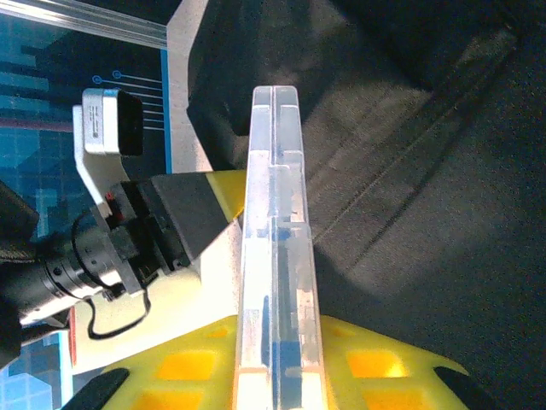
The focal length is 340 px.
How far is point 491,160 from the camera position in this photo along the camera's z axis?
0.157 meters

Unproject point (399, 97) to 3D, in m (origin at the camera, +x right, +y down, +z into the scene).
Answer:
(0.068, -0.060, 0.181)

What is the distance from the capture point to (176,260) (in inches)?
8.62

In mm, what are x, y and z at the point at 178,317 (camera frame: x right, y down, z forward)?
(-163, 186, 568)

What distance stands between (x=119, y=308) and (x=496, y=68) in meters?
0.539

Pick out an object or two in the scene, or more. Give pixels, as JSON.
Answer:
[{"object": "clear flat case", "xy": [273, 205]}]

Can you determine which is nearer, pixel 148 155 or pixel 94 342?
pixel 94 342

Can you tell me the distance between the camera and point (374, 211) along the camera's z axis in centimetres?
20.8

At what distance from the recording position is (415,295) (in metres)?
0.195

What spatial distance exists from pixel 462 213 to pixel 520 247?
29 millimetres

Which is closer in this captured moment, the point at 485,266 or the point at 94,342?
the point at 485,266

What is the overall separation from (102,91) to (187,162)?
0.423 metres

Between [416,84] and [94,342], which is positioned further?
[94,342]

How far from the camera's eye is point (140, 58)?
74.7 centimetres

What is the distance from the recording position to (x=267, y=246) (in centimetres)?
8.5

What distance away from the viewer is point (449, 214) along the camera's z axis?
17.4 cm

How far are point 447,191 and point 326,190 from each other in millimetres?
80

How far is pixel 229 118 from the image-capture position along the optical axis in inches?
10.83
